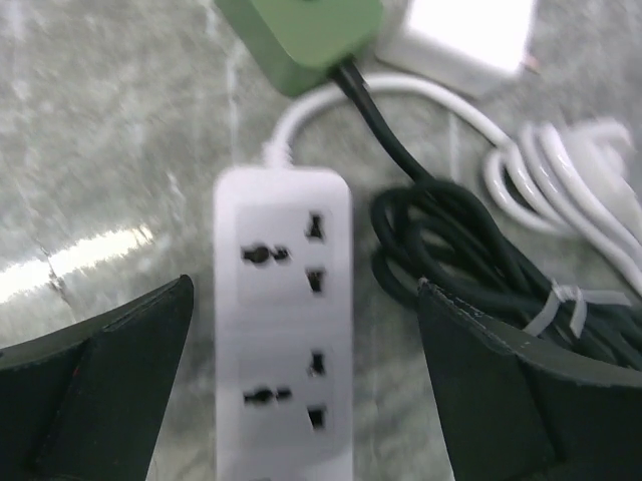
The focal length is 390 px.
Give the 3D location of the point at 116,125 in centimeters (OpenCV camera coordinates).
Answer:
(-7.9, -4.6, 15.2)

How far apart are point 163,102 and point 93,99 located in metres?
0.025

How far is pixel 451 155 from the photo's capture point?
19.1 cm

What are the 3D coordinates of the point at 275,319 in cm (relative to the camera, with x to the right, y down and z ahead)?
(-1.5, 2.7, 13.7)

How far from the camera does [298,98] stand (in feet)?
0.560

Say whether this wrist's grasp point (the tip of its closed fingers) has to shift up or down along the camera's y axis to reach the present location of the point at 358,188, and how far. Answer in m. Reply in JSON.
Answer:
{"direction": "up", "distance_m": 0.042}

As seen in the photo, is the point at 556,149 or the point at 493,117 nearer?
the point at 556,149

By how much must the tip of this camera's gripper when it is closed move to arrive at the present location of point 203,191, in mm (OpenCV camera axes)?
(-42, -39, 10)

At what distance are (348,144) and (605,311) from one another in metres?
0.136

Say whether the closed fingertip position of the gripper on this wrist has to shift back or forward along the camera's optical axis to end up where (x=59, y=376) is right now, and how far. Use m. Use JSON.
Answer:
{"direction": "back", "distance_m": 0.075}

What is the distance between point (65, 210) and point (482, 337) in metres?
0.148

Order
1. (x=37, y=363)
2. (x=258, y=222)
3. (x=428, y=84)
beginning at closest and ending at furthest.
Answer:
(x=37, y=363)
(x=258, y=222)
(x=428, y=84)

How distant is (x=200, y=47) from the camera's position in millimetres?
160

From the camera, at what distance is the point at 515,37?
165mm

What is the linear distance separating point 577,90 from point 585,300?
120 mm

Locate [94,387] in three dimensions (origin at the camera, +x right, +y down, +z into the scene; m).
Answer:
(-0.049, 0.032, 0.085)

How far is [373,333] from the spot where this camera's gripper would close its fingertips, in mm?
48

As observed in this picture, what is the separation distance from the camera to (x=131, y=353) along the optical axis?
10.2cm

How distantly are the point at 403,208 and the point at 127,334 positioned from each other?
0.110 meters

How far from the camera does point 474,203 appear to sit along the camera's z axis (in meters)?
0.164

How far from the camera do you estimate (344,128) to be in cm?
17.7

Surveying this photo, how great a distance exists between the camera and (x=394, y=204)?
0.164 m

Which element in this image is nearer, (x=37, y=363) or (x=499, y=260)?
(x=37, y=363)

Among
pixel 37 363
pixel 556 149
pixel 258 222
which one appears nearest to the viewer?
pixel 37 363

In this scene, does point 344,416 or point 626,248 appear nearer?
point 344,416

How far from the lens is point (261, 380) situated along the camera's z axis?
0.135m

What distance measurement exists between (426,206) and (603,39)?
16.2 cm
